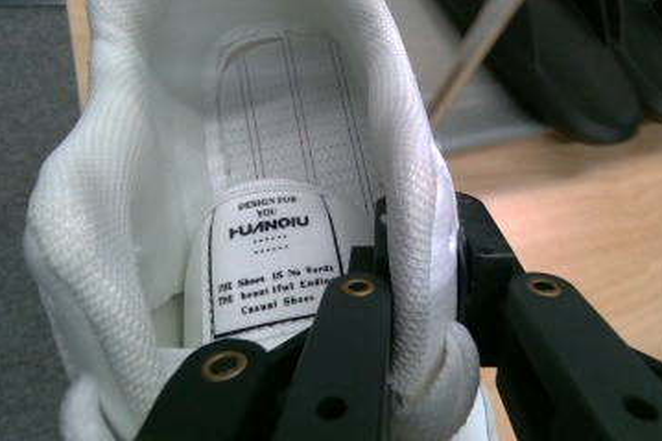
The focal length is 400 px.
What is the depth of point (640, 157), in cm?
31.7
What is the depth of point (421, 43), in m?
0.282
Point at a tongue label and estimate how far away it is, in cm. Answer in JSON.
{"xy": [277, 288], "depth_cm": 11.3}
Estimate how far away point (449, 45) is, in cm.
28.9
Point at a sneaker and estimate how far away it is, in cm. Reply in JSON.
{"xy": [220, 168], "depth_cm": 15.0}
